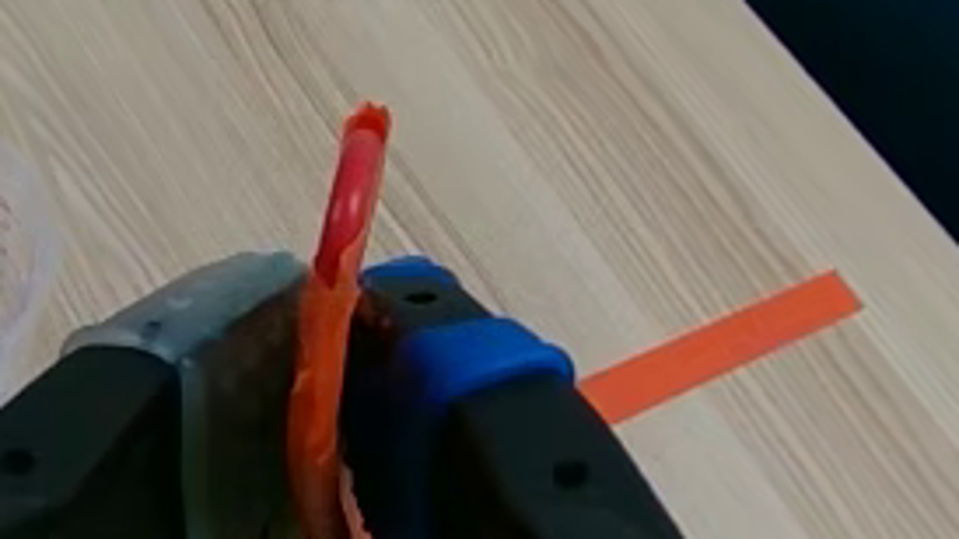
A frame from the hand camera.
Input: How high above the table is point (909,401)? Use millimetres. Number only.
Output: 0
